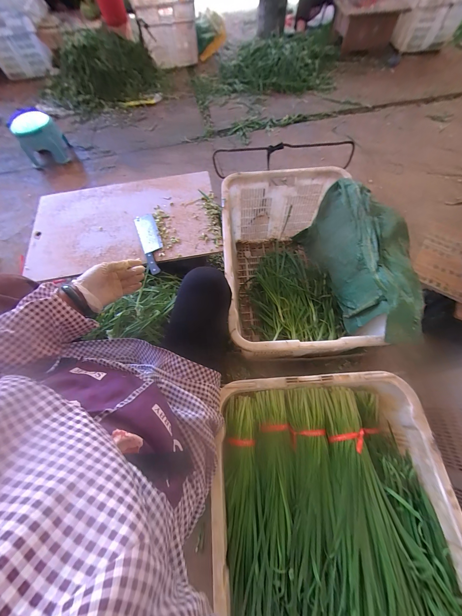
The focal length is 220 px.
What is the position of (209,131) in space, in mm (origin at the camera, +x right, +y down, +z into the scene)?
(-152, -1253, 1589)

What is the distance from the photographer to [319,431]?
1.726 ft

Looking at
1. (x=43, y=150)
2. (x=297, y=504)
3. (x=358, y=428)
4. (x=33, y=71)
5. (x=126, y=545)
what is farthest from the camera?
(x=33, y=71)

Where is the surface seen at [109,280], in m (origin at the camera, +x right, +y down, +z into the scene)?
(-0.260, -0.059, 0.480)

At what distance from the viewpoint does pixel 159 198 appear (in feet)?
2.802

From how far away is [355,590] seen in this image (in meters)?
0.389

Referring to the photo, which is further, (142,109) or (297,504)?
(142,109)

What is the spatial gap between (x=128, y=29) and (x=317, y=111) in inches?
56.51

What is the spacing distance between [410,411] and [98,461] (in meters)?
0.614

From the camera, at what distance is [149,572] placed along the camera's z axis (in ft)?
0.499

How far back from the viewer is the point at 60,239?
78.6 cm

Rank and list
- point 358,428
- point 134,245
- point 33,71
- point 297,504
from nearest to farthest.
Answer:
1. point 297,504
2. point 358,428
3. point 134,245
4. point 33,71

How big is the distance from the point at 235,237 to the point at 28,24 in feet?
5.575

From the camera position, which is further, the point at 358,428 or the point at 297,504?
the point at 358,428

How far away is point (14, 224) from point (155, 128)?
1118 mm

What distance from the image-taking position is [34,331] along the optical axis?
0.366 m

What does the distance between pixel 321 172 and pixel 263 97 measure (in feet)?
5.652

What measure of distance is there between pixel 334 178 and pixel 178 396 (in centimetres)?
96.3

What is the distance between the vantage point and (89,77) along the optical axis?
128.8 cm

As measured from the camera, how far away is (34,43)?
52.49 inches

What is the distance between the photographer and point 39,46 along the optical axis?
4.327 feet

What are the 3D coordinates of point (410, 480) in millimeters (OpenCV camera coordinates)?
(397, 381, 495)

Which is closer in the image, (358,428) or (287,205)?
(358,428)
